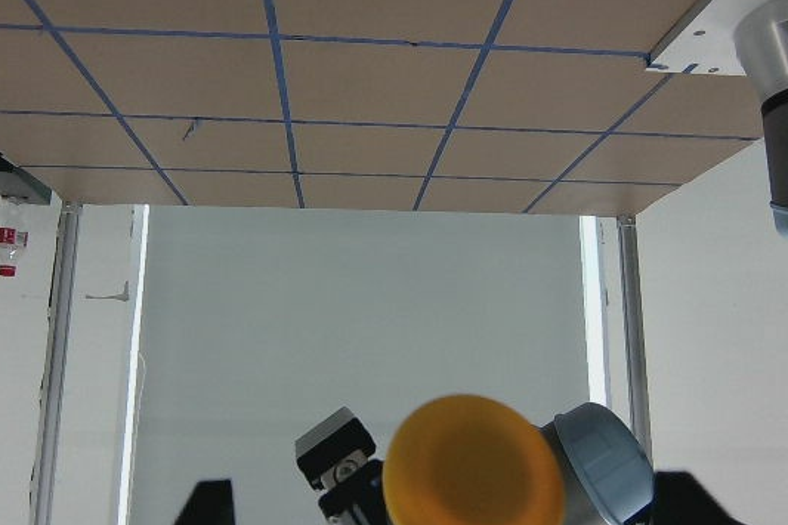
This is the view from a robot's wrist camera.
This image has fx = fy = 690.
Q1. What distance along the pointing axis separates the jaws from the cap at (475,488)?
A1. Approximately 0.018 meters

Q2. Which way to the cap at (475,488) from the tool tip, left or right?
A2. Right

